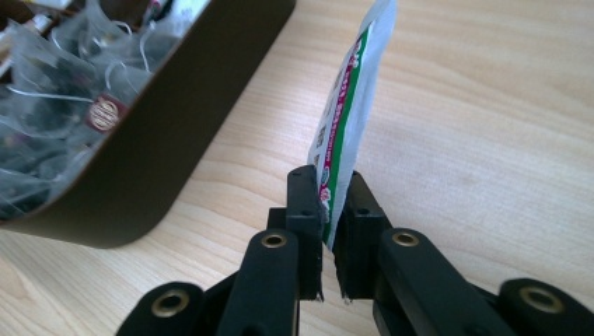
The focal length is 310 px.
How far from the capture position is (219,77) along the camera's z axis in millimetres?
186

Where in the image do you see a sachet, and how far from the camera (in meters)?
(346, 119), 0.078 meters

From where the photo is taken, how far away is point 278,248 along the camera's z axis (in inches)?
2.65

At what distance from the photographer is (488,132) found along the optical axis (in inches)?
6.56

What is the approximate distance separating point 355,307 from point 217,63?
0.15 meters

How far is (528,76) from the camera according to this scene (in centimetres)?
17.5

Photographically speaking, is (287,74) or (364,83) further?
(287,74)

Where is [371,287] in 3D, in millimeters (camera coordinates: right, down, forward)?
(20, 31, 79)

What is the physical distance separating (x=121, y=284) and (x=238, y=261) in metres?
0.07

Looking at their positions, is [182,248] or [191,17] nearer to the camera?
[182,248]

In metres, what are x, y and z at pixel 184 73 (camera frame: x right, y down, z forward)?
(-0.059, -0.050, 0.160)

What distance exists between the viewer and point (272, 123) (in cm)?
19.8

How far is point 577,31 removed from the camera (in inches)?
7.07

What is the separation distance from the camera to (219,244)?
17.2 cm

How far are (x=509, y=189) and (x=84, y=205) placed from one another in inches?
8.04

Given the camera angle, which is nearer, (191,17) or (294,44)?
(191,17)

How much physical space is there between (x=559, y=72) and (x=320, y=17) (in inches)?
6.10

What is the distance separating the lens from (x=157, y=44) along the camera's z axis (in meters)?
0.17
